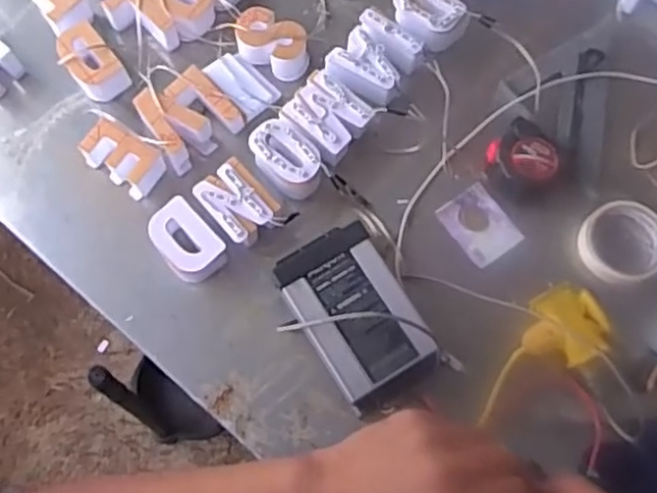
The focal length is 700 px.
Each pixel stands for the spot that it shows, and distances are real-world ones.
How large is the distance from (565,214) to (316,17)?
0.381 metres

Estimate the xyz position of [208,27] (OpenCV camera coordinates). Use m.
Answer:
(-0.152, -0.277, 0.877)

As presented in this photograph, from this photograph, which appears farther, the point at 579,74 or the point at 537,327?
the point at 579,74

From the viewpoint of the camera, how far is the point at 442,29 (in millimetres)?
820

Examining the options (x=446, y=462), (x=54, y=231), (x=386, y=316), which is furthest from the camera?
(x=54, y=231)

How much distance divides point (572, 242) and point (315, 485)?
499mm

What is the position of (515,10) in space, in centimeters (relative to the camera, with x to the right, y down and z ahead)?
(23.5, -29.8, 89.4)

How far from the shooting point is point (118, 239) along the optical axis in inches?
31.72

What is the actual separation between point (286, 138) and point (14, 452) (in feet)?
3.485

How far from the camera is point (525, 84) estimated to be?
32.61 inches

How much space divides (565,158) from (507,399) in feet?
0.929

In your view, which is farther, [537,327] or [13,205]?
[13,205]

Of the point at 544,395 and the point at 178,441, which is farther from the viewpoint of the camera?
the point at 178,441

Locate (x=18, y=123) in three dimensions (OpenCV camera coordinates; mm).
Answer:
(-380, -151, 836)

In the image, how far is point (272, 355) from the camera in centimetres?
75.0

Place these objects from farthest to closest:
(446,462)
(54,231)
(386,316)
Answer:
1. (54,231)
2. (386,316)
3. (446,462)

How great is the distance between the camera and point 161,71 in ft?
2.597

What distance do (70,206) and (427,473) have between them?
23.50 inches

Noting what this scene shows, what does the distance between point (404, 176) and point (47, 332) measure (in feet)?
3.321

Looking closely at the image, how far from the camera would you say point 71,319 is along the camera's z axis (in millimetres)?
1498

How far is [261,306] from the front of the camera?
76.9 centimetres

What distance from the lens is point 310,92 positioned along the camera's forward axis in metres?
0.789

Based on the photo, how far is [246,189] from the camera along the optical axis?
2.480ft
